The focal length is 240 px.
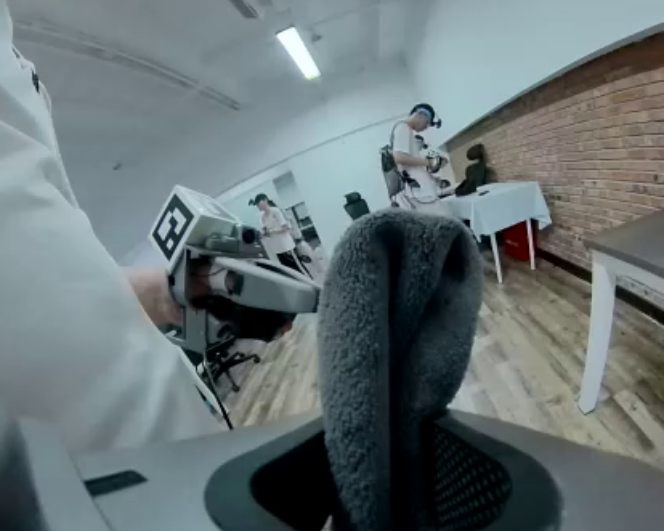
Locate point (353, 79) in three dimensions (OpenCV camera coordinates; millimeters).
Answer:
(211, -3029, 3528)

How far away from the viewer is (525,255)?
1.830 m

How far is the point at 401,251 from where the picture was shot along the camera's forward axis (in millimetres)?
84

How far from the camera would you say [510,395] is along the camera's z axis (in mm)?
858

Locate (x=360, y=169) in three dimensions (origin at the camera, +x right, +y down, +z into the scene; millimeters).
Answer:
(423, -1607, 3957)

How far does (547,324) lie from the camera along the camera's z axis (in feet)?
3.603

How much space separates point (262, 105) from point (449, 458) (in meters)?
4.793

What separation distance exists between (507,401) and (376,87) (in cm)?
447.0

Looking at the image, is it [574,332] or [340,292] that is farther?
[574,332]

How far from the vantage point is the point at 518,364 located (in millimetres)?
980

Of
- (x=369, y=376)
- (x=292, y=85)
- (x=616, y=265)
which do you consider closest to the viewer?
(x=369, y=376)

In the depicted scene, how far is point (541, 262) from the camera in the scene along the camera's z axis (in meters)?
1.729

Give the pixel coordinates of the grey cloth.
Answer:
(385, 320)

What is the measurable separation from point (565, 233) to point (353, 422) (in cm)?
223.4

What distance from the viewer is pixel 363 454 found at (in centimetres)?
7.1

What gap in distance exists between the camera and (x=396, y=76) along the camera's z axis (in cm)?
342.0

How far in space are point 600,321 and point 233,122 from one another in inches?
197.97

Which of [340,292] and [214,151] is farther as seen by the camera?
[214,151]
